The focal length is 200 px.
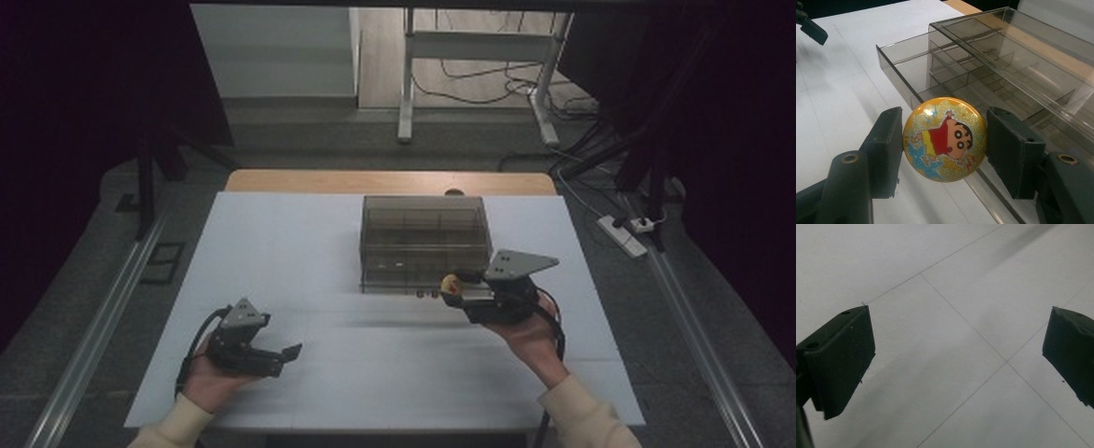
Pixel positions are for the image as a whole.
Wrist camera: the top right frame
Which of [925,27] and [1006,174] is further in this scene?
[925,27]

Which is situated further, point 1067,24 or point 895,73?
point 1067,24

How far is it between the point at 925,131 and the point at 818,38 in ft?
1.074

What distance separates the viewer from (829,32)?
0.400 meters

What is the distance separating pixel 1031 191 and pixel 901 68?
7.70 inches

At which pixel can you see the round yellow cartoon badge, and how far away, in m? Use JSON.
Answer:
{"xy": [944, 139], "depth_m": 0.086}

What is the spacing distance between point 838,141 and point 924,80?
133mm

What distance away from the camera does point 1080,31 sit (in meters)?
1.485

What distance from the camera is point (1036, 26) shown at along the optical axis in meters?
0.260

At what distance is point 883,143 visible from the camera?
0.069 meters

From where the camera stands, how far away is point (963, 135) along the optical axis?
0.087 m

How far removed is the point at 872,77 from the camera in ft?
1.049

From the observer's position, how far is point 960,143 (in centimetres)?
8.6

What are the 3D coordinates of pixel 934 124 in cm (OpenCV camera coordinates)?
(-0.5, 0.5, 8.6)

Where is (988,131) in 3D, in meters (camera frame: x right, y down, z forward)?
(0.019, 0.009, 0.093)

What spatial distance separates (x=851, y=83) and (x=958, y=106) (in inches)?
10.54

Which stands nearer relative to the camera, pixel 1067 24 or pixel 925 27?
pixel 925 27

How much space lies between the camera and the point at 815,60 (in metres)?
0.336
